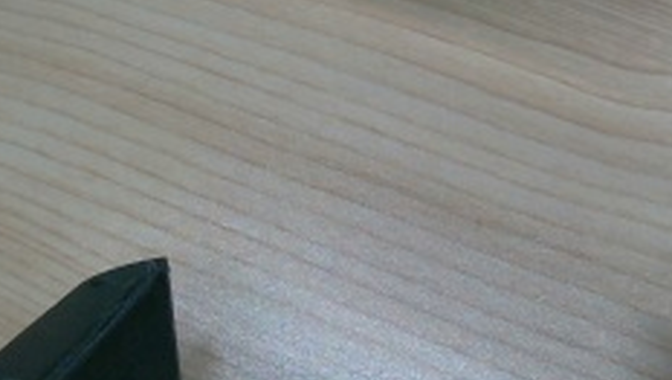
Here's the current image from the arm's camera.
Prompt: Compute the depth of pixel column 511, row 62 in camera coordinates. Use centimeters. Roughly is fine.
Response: About 14 centimeters.

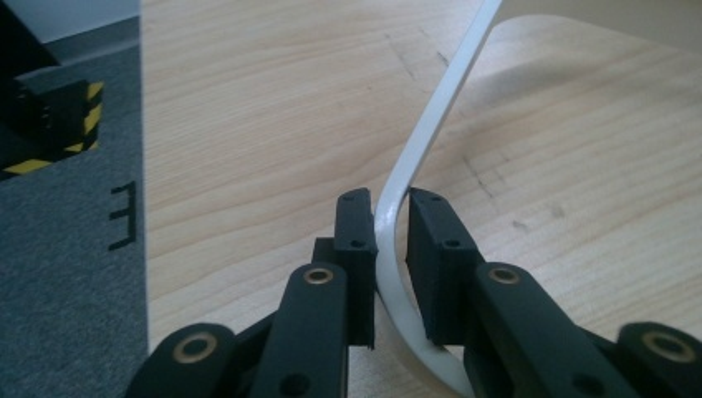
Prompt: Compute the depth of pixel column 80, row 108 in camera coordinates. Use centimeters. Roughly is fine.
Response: About 114 centimeters.

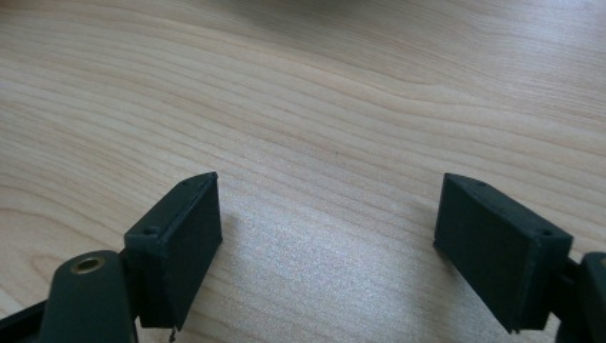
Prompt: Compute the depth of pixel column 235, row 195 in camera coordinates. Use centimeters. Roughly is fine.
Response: About 11 centimeters.

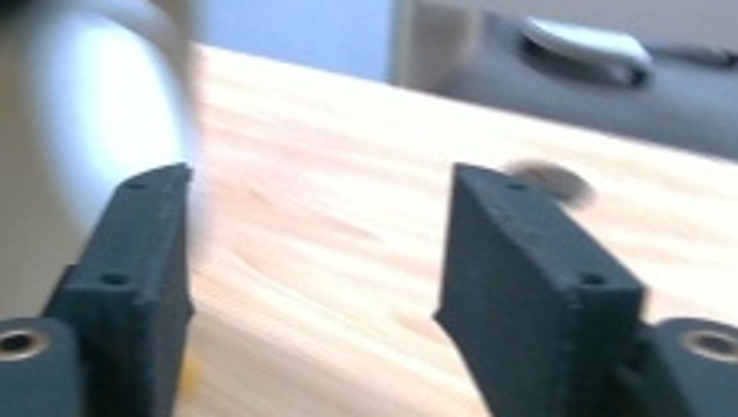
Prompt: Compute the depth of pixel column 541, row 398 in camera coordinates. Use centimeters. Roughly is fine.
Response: About 8 centimeters.

